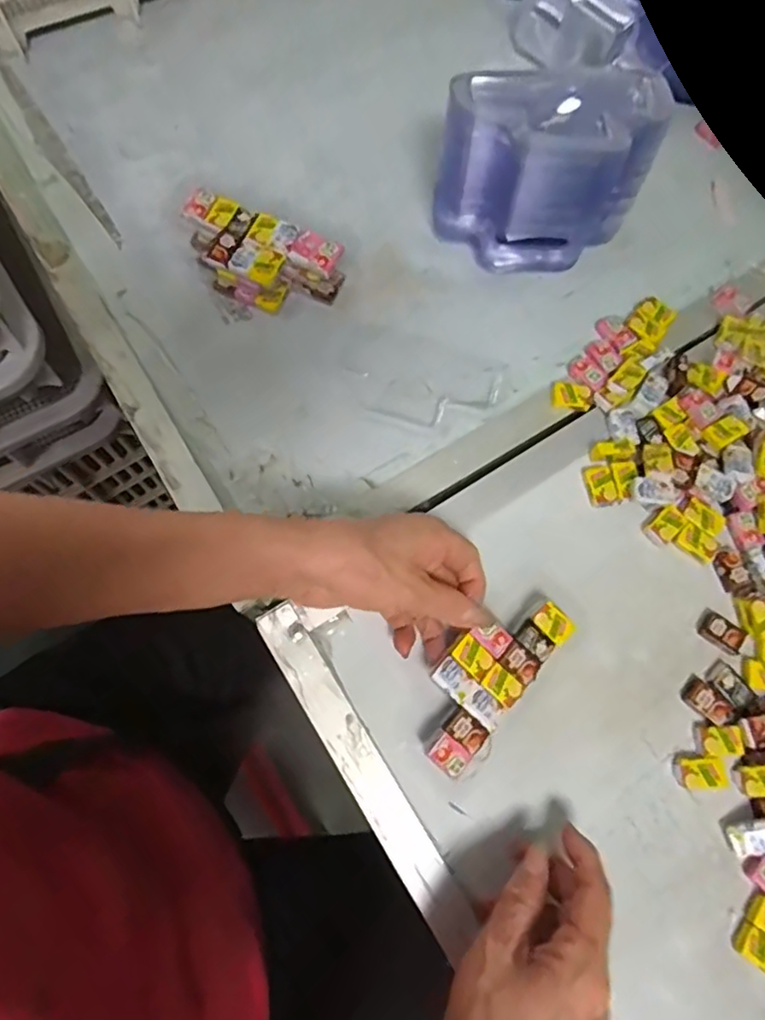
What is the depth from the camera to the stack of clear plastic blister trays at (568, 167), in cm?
41.7
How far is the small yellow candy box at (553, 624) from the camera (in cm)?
37.2
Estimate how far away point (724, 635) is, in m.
0.38
